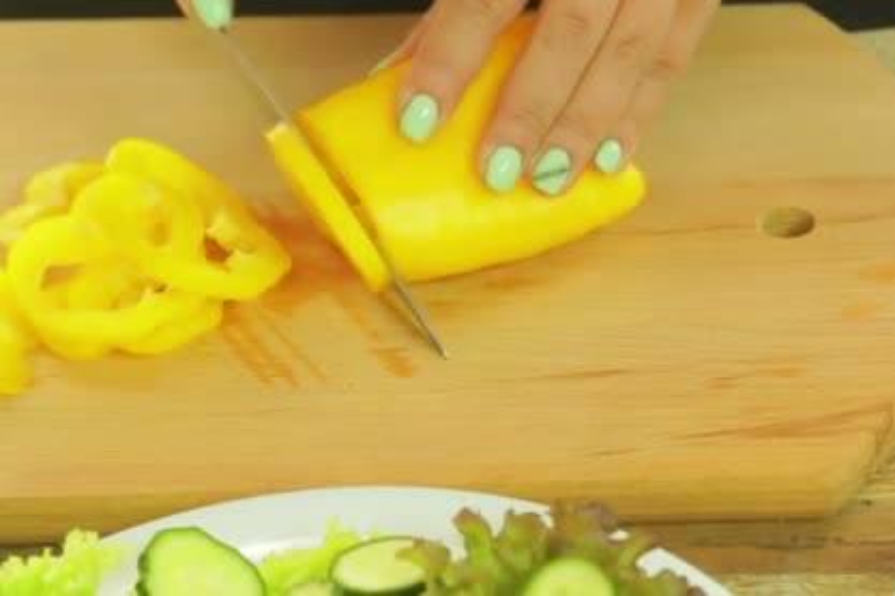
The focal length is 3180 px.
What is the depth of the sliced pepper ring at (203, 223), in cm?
90.5
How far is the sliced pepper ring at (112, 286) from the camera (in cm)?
87.9
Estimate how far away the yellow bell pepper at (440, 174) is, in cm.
89.5
